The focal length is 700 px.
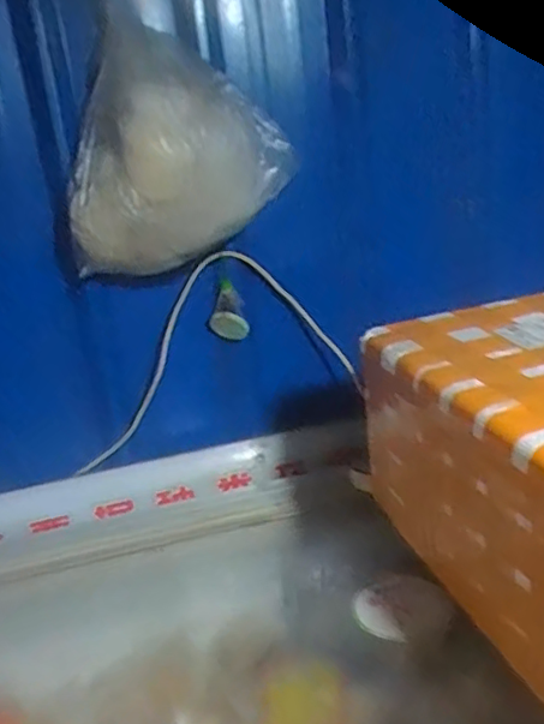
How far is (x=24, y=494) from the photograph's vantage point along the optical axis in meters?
1.118

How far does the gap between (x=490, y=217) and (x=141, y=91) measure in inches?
28.51

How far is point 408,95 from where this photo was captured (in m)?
1.189

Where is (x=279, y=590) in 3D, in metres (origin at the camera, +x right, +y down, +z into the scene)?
(0.011, 0.362, 1.100)

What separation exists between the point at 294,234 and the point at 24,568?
0.725m

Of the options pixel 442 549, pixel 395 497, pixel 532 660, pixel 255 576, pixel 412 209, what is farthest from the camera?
pixel 412 209

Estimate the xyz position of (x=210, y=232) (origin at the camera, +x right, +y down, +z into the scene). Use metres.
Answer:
(-0.087, -0.185, 1.008)

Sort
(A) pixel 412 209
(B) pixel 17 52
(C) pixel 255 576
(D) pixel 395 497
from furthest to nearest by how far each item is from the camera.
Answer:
(A) pixel 412 209 > (C) pixel 255 576 > (B) pixel 17 52 > (D) pixel 395 497

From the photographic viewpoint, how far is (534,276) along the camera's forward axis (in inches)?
55.81

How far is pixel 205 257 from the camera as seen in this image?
104.8cm

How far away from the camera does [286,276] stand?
131.7 cm

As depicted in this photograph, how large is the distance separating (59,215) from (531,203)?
2.814 ft

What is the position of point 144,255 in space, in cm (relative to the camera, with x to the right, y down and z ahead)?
(-18.4, -15.4, 101.9)

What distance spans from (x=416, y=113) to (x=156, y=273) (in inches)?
20.99

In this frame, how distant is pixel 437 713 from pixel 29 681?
2.006 feet

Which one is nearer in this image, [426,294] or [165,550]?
[165,550]

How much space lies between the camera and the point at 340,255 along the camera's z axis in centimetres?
133.1

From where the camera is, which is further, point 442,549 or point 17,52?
point 17,52

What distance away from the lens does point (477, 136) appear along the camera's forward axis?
4.069 ft

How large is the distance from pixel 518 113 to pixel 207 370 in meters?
0.696

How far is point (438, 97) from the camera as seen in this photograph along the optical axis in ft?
3.925

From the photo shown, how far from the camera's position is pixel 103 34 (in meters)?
0.965

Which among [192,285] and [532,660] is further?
[192,285]
